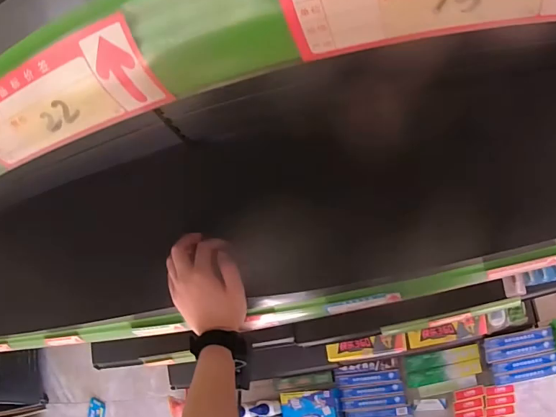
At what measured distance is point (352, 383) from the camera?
1259mm

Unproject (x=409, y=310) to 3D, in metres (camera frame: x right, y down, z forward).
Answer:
(0.251, 0.202, 0.825)

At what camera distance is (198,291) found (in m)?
0.497

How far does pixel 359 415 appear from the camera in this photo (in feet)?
4.004

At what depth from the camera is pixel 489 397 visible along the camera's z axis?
110.0cm

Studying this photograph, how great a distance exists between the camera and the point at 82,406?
1670 millimetres

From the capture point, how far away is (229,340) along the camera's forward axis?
475 mm

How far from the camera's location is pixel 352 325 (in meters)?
0.875

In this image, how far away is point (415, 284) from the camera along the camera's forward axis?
469 mm

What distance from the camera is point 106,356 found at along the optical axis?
40.81 inches
